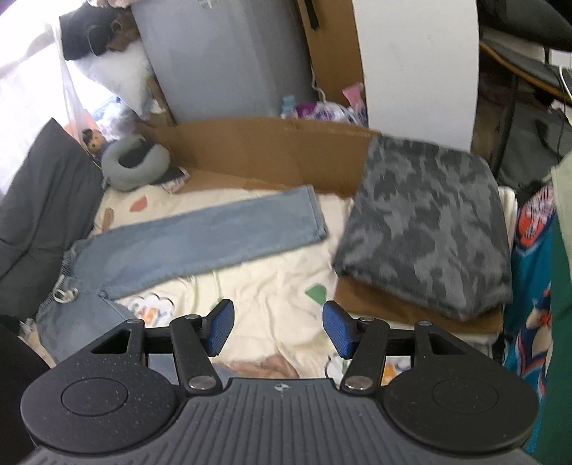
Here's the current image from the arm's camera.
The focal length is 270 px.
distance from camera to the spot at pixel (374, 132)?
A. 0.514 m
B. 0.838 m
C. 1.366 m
A.

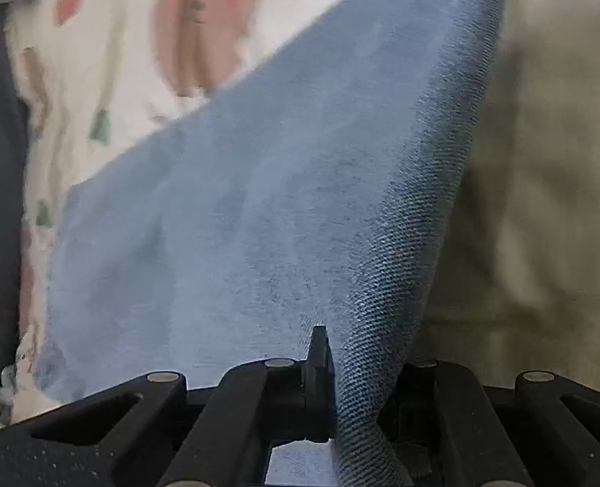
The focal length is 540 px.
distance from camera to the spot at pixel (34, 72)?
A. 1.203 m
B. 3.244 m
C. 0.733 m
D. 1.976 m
C.

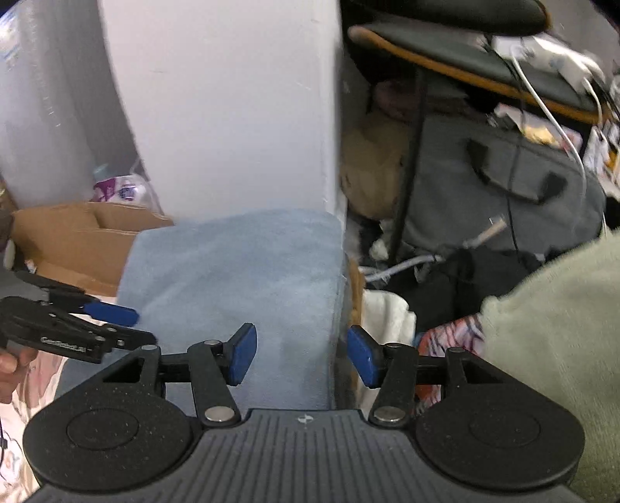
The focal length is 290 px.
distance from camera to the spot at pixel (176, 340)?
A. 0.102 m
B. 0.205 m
B.

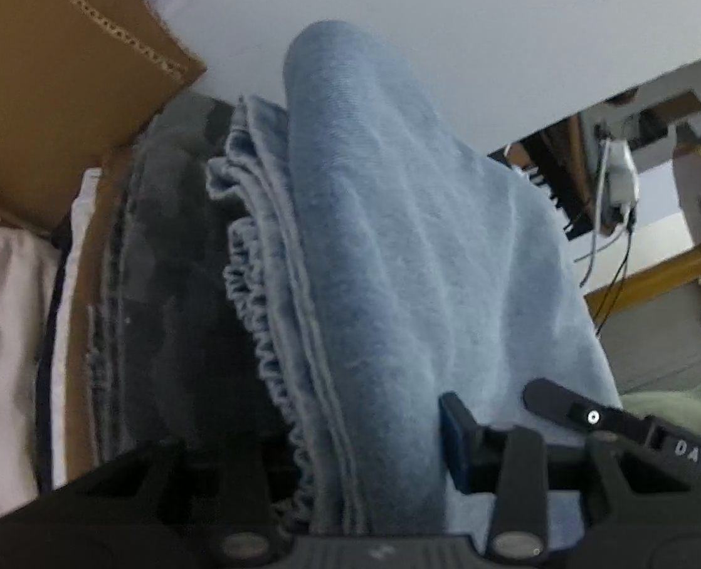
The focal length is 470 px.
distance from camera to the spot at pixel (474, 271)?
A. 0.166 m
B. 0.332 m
A.

